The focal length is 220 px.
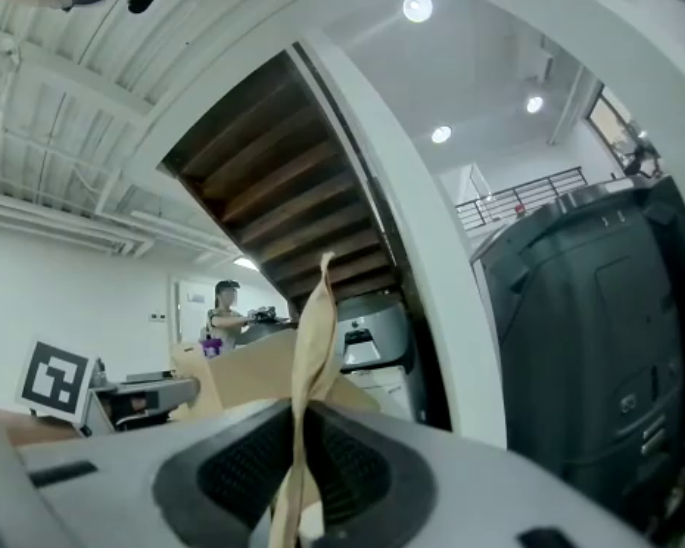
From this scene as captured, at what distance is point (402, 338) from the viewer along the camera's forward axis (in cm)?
124.9

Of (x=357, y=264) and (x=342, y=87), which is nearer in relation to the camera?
(x=342, y=87)

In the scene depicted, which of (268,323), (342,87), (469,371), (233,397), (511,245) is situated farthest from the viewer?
(268,323)

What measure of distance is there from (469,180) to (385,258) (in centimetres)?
588.6

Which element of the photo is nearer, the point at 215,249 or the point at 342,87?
the point at 342,87

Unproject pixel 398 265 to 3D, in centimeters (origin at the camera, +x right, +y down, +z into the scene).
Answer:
(56.8, -8.5, 226.9)

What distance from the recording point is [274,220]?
1.842 meters

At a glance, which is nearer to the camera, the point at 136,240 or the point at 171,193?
the point at 171,193

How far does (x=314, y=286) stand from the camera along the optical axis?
2.349 metres

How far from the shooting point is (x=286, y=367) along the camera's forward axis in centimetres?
56.6

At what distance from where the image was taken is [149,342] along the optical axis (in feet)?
6.135

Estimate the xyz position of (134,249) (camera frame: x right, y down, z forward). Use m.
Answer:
(-2.335, -0.333, 1.887)

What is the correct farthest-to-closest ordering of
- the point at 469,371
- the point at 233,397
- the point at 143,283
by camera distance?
1. the point at 143,283
2. the point at 469,371
3. the point at 233,397

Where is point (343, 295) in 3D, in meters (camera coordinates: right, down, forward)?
(0.017, 0.230, 2.406)

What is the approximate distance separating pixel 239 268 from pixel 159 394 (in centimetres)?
357.3

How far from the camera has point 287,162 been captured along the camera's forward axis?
159.7cm

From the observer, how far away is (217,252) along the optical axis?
257.8 centimetres

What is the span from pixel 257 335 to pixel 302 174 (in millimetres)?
1220

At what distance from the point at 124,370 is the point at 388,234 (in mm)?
3119

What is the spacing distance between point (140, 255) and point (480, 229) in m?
7.225

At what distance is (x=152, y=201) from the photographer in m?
1.714

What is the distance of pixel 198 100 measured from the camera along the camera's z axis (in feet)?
3.264

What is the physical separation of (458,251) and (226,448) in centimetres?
50.7
